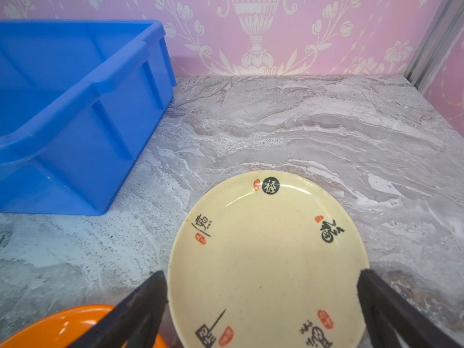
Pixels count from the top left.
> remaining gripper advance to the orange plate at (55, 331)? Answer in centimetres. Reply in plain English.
Along the gripper's pointing direction, the orange plate at (55, 331) lies ahead of the fingertips by 0.8 centimetres.
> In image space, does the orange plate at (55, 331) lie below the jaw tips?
Yes.
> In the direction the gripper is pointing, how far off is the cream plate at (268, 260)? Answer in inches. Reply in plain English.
The cream plate at (268, 260) lies ahead of the gripper tips, along the gripper axis, by 2.1 inches.
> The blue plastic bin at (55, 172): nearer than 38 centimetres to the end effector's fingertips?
Yes
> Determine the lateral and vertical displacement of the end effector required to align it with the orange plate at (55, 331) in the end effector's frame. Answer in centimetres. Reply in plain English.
Aligning the claw with the orange plate at (55, 331) in the gripper's own frame takes 13.8 centimetres left and 6.1 centimetres down.
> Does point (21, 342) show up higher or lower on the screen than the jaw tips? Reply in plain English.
Point (21, 342) is lower in the 2D image.
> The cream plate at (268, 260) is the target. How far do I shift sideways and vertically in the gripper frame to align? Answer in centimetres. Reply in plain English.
The alignment correction needed for the cream plate at (268, 260) in the gripper's frame is 0.6 centimetres right and 5.0 centimetres down.
